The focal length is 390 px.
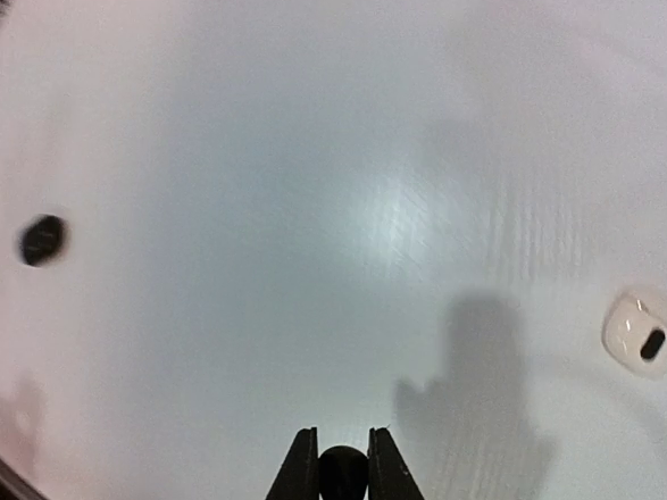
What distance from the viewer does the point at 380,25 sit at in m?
0.23

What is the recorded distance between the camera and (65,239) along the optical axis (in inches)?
11.48

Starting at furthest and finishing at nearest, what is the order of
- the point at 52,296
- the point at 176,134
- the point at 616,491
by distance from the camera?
the point at 52,296 > the point at 176,134 > the point at 616,491

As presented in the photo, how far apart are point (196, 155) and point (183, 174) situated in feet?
0.05

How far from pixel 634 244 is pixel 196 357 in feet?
0.95

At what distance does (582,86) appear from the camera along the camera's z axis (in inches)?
7.63

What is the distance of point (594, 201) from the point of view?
0.19 m

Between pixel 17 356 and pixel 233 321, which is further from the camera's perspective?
pixel 17 356

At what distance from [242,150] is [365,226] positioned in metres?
0.10

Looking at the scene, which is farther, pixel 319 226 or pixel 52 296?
pixel 52 296

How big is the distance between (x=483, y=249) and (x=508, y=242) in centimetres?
1.5

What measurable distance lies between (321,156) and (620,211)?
18.8cm

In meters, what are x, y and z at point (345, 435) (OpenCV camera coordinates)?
(0.007, 0.114, 0.220)

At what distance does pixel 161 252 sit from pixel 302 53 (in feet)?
0.56

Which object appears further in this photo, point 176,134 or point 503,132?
point 176,134

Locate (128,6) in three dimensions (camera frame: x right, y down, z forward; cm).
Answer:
(-20.5, -24.2, 29.6)

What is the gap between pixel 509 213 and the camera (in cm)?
20.3

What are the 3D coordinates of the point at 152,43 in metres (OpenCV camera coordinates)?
(-0.158, -0.179, 0.280)

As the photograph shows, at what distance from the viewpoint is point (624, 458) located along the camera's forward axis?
0.566ft

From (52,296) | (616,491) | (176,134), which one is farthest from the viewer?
(52,296)

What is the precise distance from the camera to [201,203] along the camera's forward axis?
0.832 feet

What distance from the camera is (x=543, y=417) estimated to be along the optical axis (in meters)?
0.19

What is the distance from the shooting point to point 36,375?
0.982 feet
